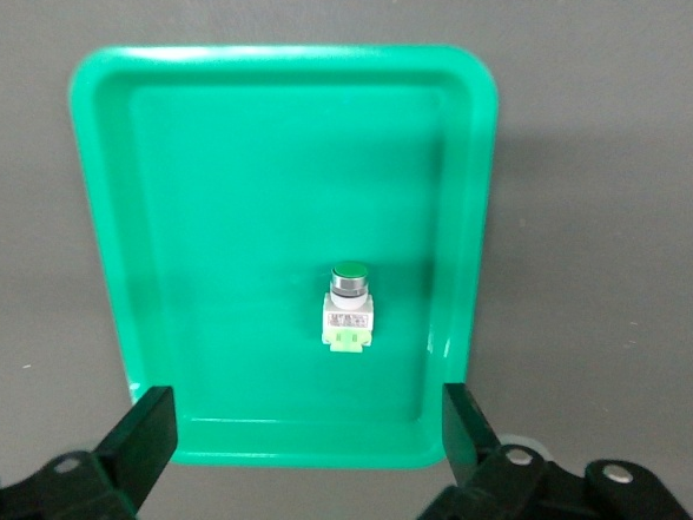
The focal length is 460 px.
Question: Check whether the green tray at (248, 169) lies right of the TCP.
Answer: Nope.

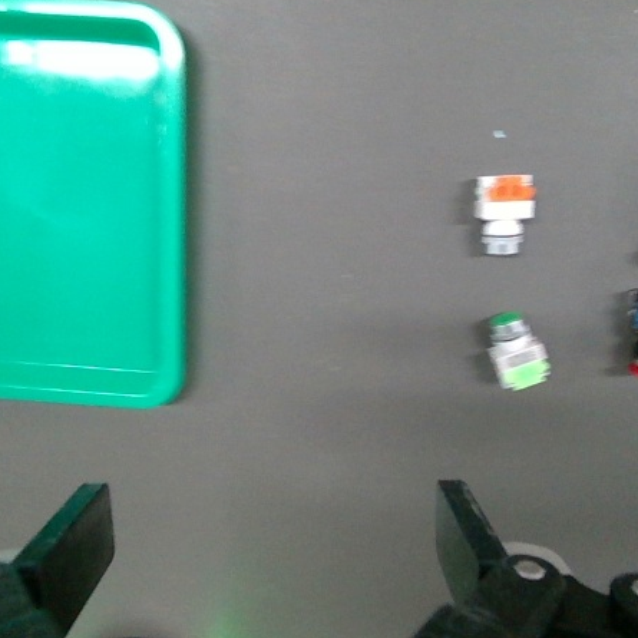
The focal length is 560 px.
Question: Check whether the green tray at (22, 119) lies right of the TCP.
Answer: Nope.

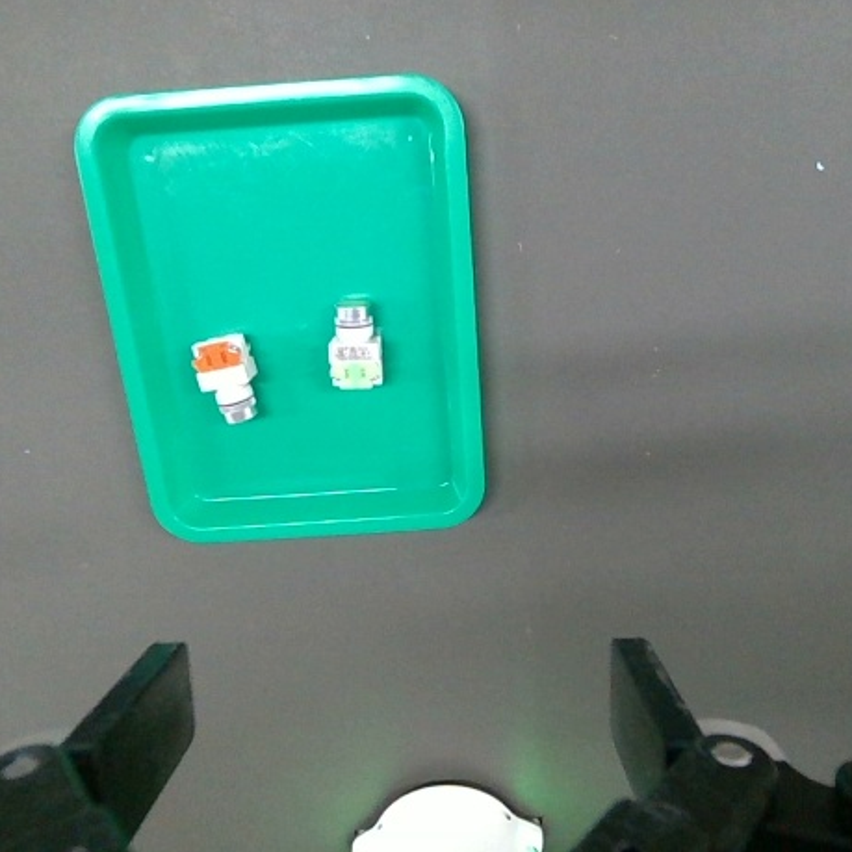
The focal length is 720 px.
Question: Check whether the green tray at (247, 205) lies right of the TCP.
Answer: Nope.

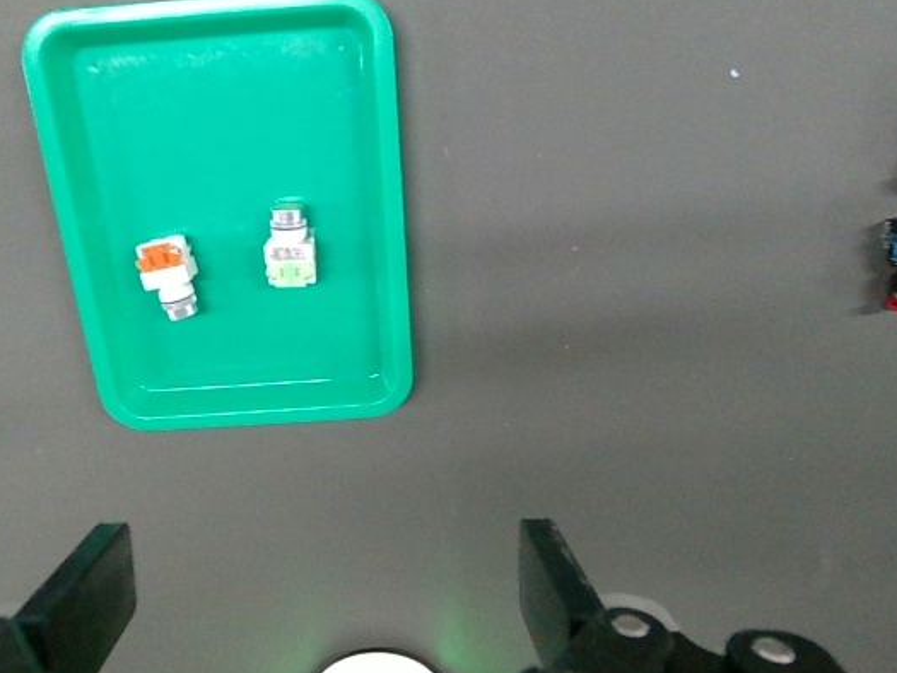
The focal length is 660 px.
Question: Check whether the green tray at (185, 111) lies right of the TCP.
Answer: Nope.

